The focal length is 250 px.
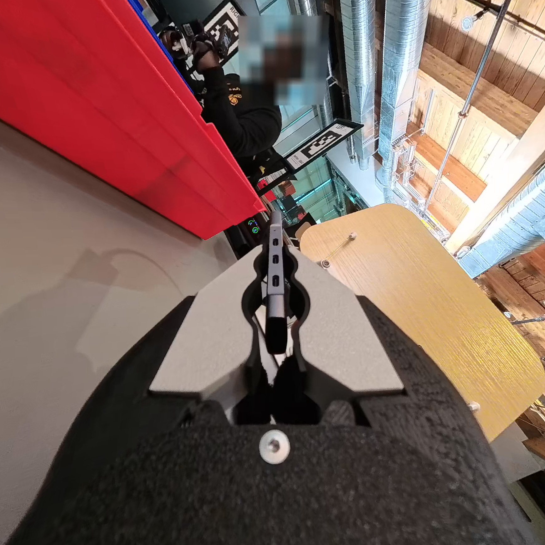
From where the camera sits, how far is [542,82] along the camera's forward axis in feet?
7.566

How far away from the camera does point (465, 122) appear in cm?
333.1

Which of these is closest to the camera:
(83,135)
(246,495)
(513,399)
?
(246,495)

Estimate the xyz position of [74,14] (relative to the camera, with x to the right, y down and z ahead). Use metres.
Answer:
(-0.106, -0.139, 0.139)

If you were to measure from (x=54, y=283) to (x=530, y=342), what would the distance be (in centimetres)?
619.8

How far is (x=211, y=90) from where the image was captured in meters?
0.966

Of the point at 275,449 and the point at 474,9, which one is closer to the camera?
the point at 275,449

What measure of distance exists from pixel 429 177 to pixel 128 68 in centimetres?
580.5

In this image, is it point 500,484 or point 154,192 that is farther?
point 154,192

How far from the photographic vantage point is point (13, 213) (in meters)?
0.142

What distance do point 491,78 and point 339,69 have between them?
2881 mm

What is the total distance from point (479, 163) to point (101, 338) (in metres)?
4.787

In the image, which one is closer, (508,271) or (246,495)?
(246,495)

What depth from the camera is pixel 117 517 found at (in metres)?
0.042

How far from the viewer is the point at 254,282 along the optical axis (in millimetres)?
102

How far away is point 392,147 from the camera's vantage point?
13.425 feet

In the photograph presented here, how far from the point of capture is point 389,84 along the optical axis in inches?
128.86

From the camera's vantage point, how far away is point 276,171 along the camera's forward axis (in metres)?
1.398

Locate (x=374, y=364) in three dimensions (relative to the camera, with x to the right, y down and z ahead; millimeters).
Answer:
(28, 25, 69)

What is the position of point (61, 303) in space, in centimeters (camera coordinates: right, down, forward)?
(-11.2, 1.6, 13.6)

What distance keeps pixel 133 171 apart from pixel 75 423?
0.234m

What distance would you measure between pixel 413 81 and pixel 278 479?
4.389 m

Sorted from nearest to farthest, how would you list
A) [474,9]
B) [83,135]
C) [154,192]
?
[83,135]
[154,192]
[474,9]
